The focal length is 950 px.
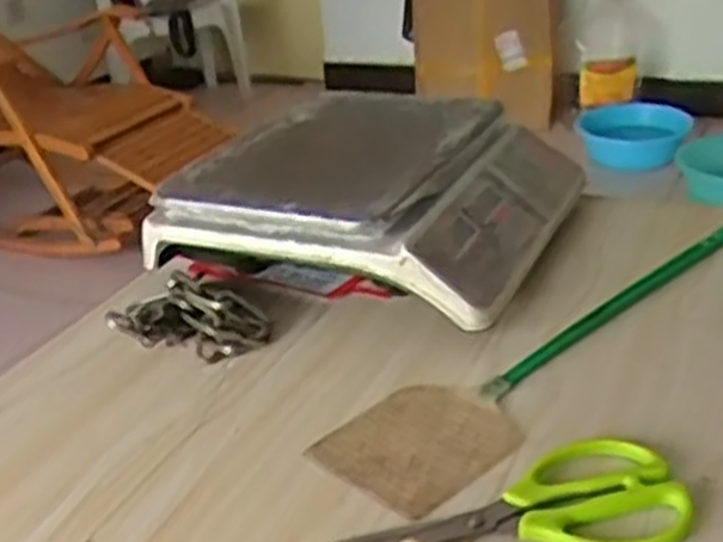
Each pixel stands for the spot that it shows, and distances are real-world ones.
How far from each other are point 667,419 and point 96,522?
379 mm

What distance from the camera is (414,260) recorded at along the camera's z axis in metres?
0.736

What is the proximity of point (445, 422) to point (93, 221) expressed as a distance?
6.489ft

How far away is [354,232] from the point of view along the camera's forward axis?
746 millimetres

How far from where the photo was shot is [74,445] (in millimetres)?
683

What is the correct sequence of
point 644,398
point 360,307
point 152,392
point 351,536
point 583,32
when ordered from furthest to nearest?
point 583,32
point 360,307
point 152,392
point 644,398
point 351,536

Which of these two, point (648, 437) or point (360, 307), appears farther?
point (360, 307)

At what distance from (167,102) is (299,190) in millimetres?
1894

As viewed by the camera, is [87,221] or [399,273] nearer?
[399,273]

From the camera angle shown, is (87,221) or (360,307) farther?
(87,221)

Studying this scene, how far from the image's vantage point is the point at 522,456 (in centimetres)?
62.2

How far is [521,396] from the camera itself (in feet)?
2.240

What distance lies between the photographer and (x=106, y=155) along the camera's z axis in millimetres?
2559

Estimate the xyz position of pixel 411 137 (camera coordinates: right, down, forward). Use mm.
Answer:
(49, -131, 933)

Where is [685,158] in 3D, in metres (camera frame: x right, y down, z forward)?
(0.893, -0.311, 2.616)

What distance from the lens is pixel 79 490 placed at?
0.641 metres

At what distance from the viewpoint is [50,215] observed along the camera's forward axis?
2.621 metres

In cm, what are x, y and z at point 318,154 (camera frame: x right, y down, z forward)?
(-4.3, -11.6, 94.3)

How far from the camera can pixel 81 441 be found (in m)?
0.686

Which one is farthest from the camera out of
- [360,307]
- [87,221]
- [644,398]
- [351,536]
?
[87,221]

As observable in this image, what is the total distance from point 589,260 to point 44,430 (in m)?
0.502

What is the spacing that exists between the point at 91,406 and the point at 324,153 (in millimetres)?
355

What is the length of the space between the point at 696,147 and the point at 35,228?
184.1 cm
